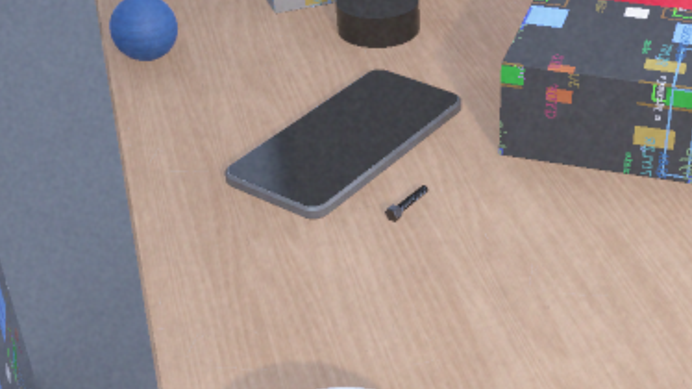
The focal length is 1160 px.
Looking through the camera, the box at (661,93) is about 60.6 cm away.
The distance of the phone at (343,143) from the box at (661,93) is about 18.2 cm.
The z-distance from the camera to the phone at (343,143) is 66.9 cm.
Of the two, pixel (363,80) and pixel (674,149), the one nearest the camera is pixel (674,149).
